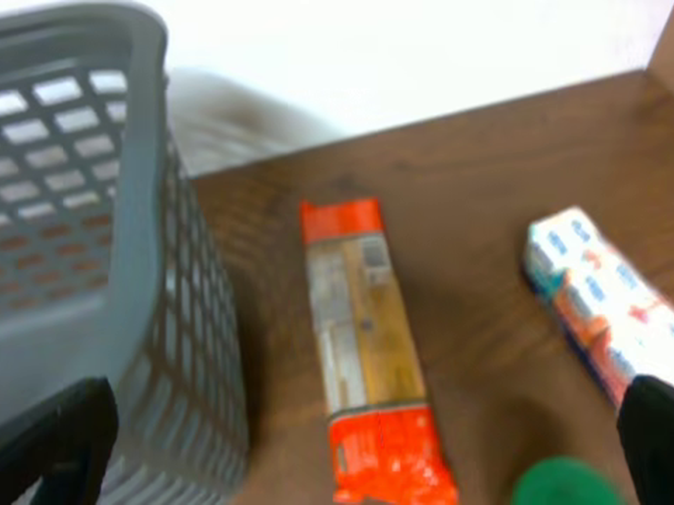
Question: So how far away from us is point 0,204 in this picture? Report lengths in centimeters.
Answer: Approx. 37.3cm.

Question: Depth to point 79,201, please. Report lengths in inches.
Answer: Approx. 15.2in.

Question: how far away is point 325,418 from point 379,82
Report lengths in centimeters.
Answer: Approx. 39.5cm.

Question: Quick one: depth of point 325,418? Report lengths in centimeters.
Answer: Approx. 39.8cm.

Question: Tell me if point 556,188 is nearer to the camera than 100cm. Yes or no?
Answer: Yes.

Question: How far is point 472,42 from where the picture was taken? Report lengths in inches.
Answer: Approx. 21.1in.

